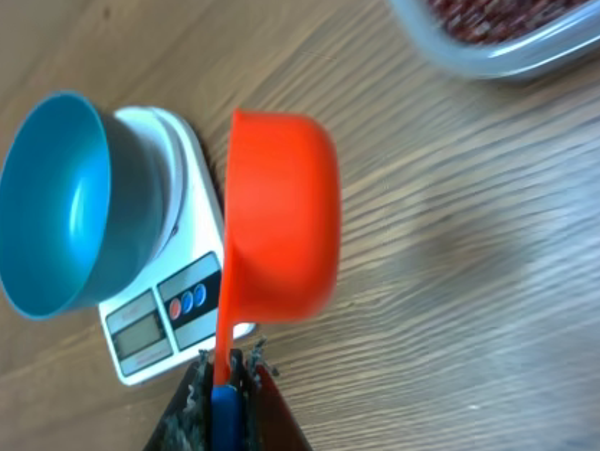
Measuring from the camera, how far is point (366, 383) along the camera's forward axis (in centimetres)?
28.8

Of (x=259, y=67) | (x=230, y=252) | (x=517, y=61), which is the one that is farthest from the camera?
(x=259, y=67)

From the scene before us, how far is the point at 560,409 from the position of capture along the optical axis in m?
0.237

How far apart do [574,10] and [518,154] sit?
87mm

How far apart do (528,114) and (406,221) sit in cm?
8.4

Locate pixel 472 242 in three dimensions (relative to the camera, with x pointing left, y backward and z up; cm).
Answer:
(-9.2, -26.6, -0.9)

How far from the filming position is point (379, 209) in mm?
296

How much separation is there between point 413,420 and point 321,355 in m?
0.065

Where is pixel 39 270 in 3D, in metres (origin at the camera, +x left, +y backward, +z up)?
(0.218, -0.368, -0.038)

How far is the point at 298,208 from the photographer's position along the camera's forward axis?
97 millimetres

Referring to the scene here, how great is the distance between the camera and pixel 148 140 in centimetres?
35.8

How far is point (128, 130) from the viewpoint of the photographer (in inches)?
12.66

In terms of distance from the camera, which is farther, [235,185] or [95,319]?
[95,319]

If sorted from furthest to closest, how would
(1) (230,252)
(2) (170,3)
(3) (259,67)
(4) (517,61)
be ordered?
(2) (170,3) → (3) (259,67) → (4) (517,61) → (1) (230,252)

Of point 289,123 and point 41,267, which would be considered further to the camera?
point 41,267

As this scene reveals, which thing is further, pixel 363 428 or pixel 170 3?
pixel 170 3

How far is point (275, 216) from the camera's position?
0.096 m

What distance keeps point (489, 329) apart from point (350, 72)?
179 millimetres

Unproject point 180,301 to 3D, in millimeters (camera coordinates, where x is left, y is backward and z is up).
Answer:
(92, -350, -58)

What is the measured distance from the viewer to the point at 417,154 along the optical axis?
0.941 ft

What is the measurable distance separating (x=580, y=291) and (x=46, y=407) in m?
0.483

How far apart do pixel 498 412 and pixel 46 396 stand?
1.421 ft

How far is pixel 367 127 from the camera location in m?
0.306
